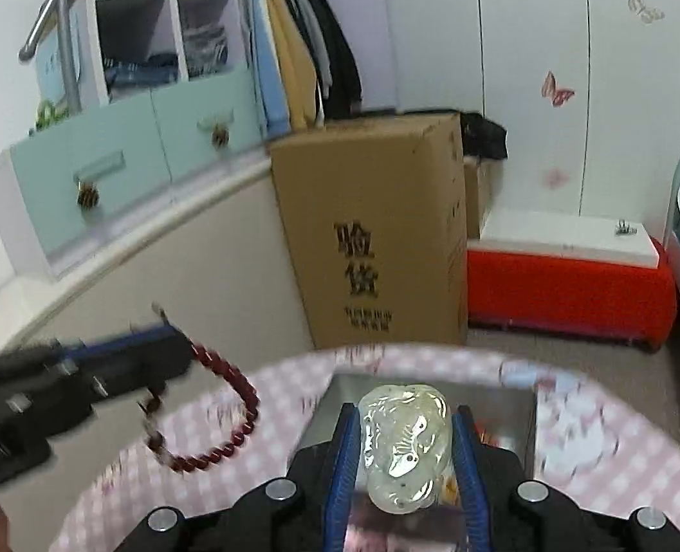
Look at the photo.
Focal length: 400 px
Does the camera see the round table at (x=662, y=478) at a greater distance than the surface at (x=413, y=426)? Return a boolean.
True
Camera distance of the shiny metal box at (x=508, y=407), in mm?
247 mm from the camera.
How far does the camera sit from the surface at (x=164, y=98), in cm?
That's 82.5 cm.
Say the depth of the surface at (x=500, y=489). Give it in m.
About 0.073 m from the camera.
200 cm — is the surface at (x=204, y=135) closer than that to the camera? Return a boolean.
True
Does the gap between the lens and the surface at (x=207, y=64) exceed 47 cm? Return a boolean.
True
